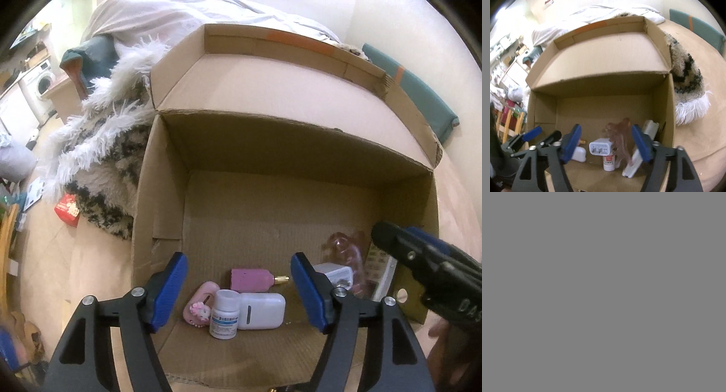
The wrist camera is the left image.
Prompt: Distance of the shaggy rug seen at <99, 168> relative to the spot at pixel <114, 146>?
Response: 3.2 cm

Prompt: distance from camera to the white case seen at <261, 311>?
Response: 16.4 cm

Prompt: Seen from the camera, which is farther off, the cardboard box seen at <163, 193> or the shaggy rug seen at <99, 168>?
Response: the shaggy rug

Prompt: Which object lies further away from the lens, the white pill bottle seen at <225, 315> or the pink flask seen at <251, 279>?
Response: the pink flask

